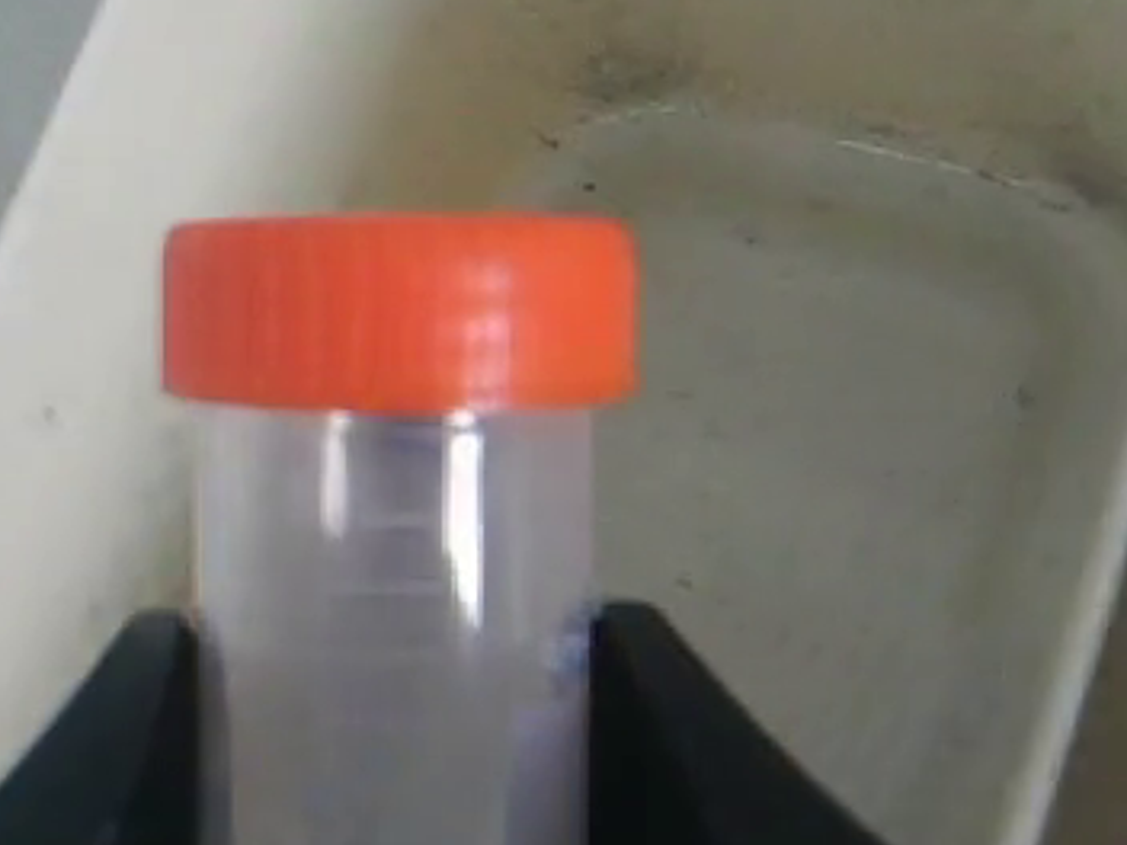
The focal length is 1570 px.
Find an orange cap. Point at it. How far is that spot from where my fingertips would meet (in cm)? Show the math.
Where the fingertips would meet: pixel (379, 720), depth ≈ 12.0 cm
Orange cap: pixel (398, 312), depth ≈ 9.2 cm
Ahead = object depth − fingertip depth = 9.2 − 12.0 = -2.8 cm
Right of the fingertips ≈ 0.1 cm
Down from the fingertips ≈ -3.1 cm
Total distance = √(ahead² + right² + down²) = √((-2.8)² + 0.1² + (-3.1)²) = 4.2 cm
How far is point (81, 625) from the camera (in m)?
0.294
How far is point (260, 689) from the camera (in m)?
0.097
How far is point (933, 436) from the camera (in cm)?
32.4
